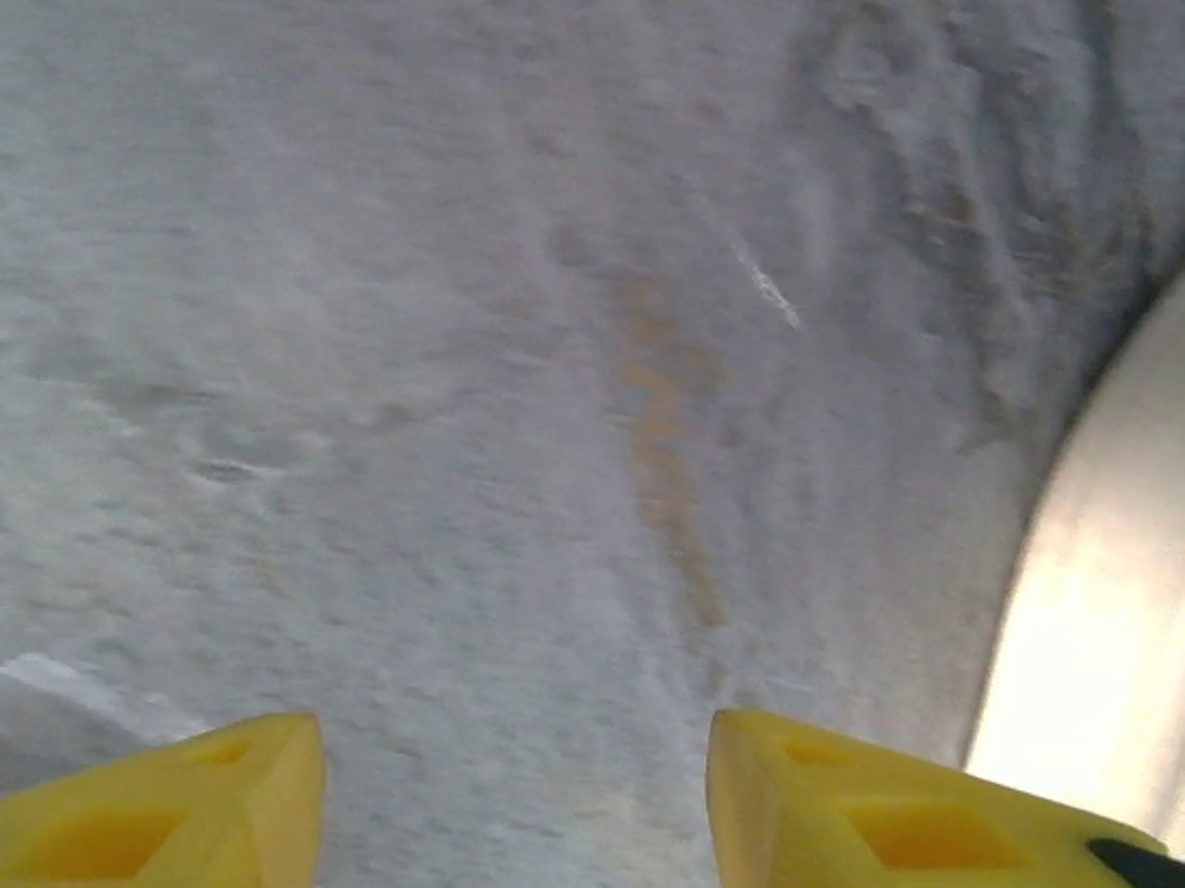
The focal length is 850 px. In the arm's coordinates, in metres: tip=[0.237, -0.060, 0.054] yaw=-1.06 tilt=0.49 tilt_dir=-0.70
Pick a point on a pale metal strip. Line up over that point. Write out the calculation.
Pale metal strip: at (1099, 609)
Spot straight below the gripper: (386, 596)
Offset right in the image ≈ 0.154 m
Offset up in the image ≈ -0.029 m
Image right, in the arm's axes = (cos(yaw), sin(yaw)) = (cos(-1.06), sin(-1.06)) = (0.489, -0.872)
Image up, in the arm's axes = (-sin(yaw), cos(yaw)) = (0.872, 0.489)
Move = offset right * image right + offset up * image up = 0.154 * (0.489, -0.872) + (-0.029) * (0.872, 0.489) = (0.050, -0.148) m
Target = tip + move = (0.237, -0.060) + (0.050, -0.148) = (0.287, -0.208) m
Length of the move = sqrt(0.050^2 + (-0.148)^2) = 0.156 m
Lined up before the move (within 0.02 m)? 0.156 >= 0.02, so no
